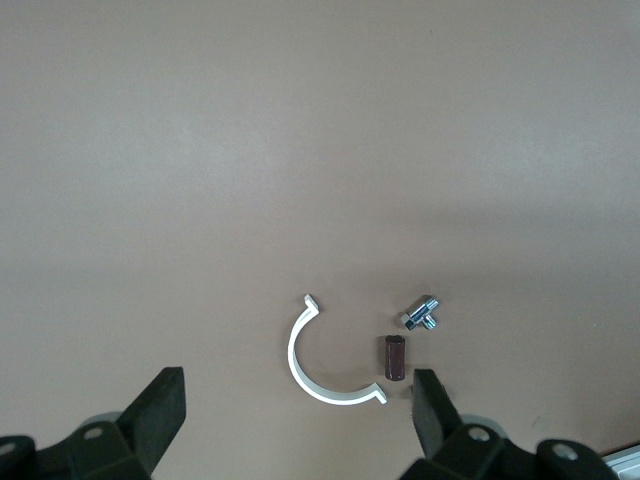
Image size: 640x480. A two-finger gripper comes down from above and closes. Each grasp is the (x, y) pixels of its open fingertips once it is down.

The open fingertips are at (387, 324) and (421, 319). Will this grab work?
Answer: No

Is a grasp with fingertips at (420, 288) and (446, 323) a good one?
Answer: Yes

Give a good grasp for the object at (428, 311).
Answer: [[411, 300], [433, 331]]

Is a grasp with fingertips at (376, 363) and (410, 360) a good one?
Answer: Yes

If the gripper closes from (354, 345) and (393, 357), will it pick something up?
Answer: No

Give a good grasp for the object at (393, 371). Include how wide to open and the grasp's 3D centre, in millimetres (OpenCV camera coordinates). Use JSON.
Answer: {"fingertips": [[378, 355], [408, 355]], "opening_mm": 46, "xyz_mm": [106, 168, 585]}

